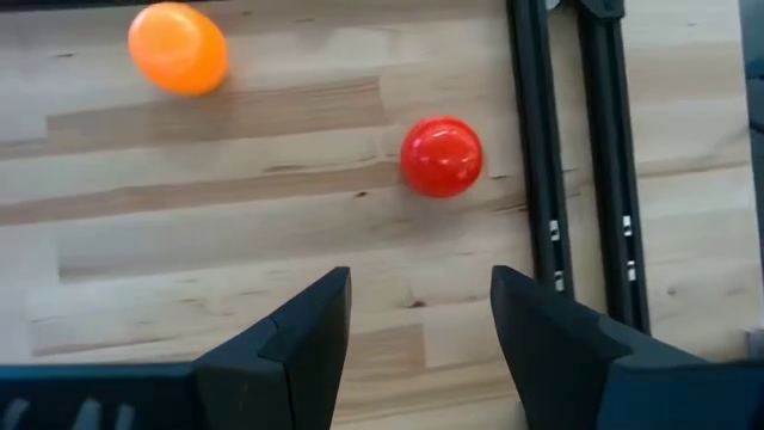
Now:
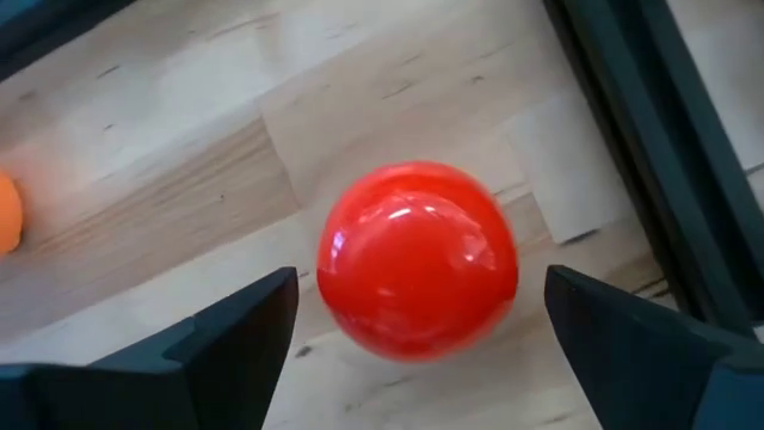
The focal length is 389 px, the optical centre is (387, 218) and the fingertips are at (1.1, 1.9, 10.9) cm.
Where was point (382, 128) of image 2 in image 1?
[433, 102]
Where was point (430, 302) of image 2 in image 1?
[450, 168]
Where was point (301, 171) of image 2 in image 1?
[390, 107]
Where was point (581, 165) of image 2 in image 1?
[509, 147]
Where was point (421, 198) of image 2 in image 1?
[458, 129]
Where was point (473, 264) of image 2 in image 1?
[469, 159]
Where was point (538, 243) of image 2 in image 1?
[483, 174]
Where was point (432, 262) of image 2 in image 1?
[456, 153]
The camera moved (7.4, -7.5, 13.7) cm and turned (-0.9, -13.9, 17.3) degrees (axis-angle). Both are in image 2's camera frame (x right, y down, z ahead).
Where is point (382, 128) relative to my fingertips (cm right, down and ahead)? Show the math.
In image 1: (433, 102)
Lens distortion: small
Corrected for the turn = (433, 102) rotated by (0.9, 13.9, -17.3) degrees = (492, 66)
Shift in x = 492 - 382 = 110 px
Pixels from centre = 492 - 387 = 105 px
Depth = (focal length * move right - pixels from centre * move ahead) / shift = (389 * 7.4 - 105 * 13.7) / 110 = (2878.6 - 1438.5) / 110 = 1440.1 / 110 = 13.1 cm
Right of the camera = (x - centre x) * depth / focal length = (382 - 387) * 13.1 / 389 = -0.2 cm
Down from the camera = (y - centre y) * depth / focal length = (128 - 218) * 13.1 / 389 = -3.0 cm
From the fingertips = (right, down, depth) - fingertips = (-0.2, -3.0, 13.1) - (1.1, 1.9, 10.9) = (-1.3, -4.9, 2.2) cm
Between the fingers? no
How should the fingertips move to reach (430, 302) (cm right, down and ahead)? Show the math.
In image 1: (450, 168)
Lens distortion: small
Corrected for the turn = (450, 168) rotated by (0.9, 13.9, -17.3) degrees = (531, 126)
Shift in y = 126 - 302 = -176 px
Pixels from centre = 126 - 218 = -92 px
Depth = (focal length * move down - pixels from centre * move ahead) / shift = (389 * (-7.5) - (-92) * 13.7) / (-176) = (-2917.5 - (-1260.4)) / (-176) = -1657.1 / (-176) = 9.4 cm
Right of the camera = (x - centre x) * depth / focal length = (430 - 387) * 9.4 / 389 = 1.0 cm
Down from the camera = (y - centre y) * depth / focal length = (302 - 218) * 9.4 / 389 = 2.0 cm
From the fingertips = (right, down, depth) - fingertips = (1.0, 2.0, 9.4) - (1.1, 1.9, 10.9) = (-0.1, 0.1, -1.5) cm
Between the fingers? yes
